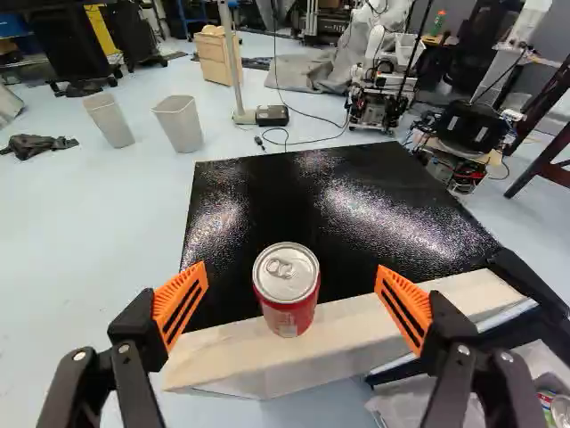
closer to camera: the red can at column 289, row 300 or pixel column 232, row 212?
The closer one is the red can at column 289, row 300.
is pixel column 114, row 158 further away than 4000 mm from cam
No.
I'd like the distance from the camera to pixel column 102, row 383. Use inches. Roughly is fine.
Around 4 in.
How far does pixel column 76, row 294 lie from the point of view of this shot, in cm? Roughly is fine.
About 105 cm from the camera.
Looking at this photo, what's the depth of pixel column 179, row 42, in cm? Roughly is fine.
502 cm.
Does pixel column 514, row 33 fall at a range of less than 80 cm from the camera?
No.
